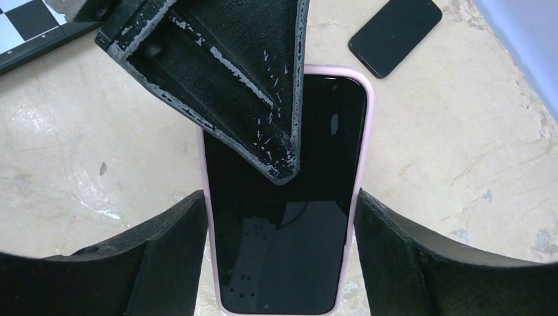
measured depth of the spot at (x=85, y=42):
0.323 m.
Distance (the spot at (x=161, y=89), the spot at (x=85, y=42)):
0.316 m.
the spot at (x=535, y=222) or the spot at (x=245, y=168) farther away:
The spot at (x=535, y=222).
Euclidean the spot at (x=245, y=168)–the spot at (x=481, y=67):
0.456 m.
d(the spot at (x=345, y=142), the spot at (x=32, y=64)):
0.369 m.
